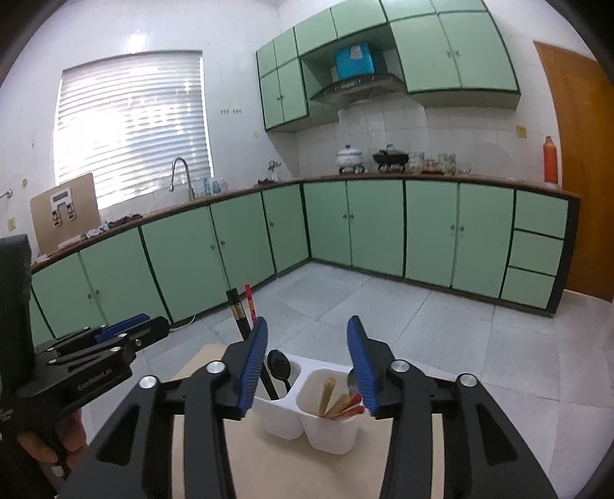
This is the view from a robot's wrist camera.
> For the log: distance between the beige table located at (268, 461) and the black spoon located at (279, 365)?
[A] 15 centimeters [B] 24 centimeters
[A]
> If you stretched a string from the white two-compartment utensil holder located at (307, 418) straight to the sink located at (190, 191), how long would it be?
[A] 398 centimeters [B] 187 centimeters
[B]
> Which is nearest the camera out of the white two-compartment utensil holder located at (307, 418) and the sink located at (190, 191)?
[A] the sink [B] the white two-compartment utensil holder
[B]
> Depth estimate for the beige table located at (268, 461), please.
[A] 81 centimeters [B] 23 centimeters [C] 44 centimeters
[B]
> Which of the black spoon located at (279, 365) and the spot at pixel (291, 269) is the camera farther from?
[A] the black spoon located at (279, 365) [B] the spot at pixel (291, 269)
[B]
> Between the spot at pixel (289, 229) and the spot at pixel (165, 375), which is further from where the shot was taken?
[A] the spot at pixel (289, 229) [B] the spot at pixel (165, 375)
[A]
